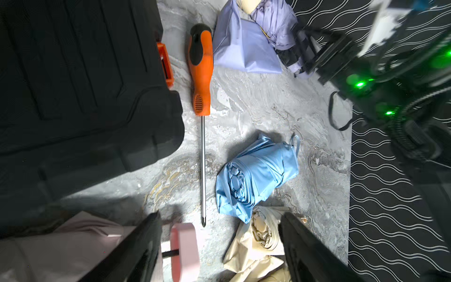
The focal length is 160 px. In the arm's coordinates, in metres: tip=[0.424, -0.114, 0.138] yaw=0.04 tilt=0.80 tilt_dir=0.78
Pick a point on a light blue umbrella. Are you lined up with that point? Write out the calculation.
Light blue umbrella: pixel (256, 176)
Going straight down, the gripper lands at: (161, 180)
Gap right in the image ≈ 0.124 m
Gap up in the image ≈ -0.003 m
Image right, in the arm's axes = (cos(yaw), sin(yaw)) = (cos(0.04), sin(0.04)) = (0.999, 0.040)
Image up, in the arm's axes = (-sin(yaw), cos(yaw)) = (-0.040, 0.999)
Move = gap right · image right + gap up · image up = 0.124 · (0.999, 0.040) + (-0.003) · (-0.040, 0.999) = (0.124, 0.002) m
Goal = tip + move = (0.424, -0.114) + (0.124, 0.002) = (0.548, -0.112) m
Length of the move = √(0.124² + 0.002²) = 0.124 m
Lined up (within 0.02 m)? 0.124 ≥ 0.02, so no
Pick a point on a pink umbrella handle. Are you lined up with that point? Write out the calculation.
Pink umbrella handle: pixel (182, 251)
Going straight down, the gripper lands at: (161, 180)
Gap right in the image ≈ 0.012 m
Gap up in the image ≈ -0.065 m
Image right, in the arm's axes = (cos(yaw), sin(yaw)) = (cos(0.04), sin(0.04)) = (0.999, 0.040)
Image up, in the arm's axes = (-sin(yaw), cos(yaw)) = (-0.040, 0.999)
Move = gap right · image right + gap up · image up = 0.012 · (0.999, 0.040) + (-0.065) · (-0.040, 0.999) = (0.015, -0.064) m
Goal = tip + move = (0.424, -0.114) + (0.015, -0.064) = (0.439, -0.178) m
Length of the move = √(0.015² + (-0.064)²) = 0.066 m
Lined up (within 0.02 m)? 0.066 ≥ 0.02, so no
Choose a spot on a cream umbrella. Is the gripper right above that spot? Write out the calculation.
Cream umbrella: pixel (261, 234)
Going straight down, the gripper lands at: (161, 180)
Gap right in the image ≈ 0.149 m
Gap up in the image ≈ -0.096 m
Image right, in the arm's axes = (cos(yaw), sin(yaw)) = (cos(0.04), sin(0.04)) = (0.999, 0.040)
Image up, in the arm's axes = (-sin(yaw), cos(yaw)) = (-0.040, 0.999)
Move = gap right · image right + gap up · image up = 0.149 · (0.999, 0.040) + (-0.096) · (-0.040, 0.999) = (0.153, -0.090) m
Goal = tip + move = (0.424, -0.114) + (0.153, -0.090) = (0.577, -0.204) m
Length of the move = √(0.153² + (-0.090)²) = 0.178 m
Lined up (within 0.02 m)? 0.178 ≥ 0.02, so no
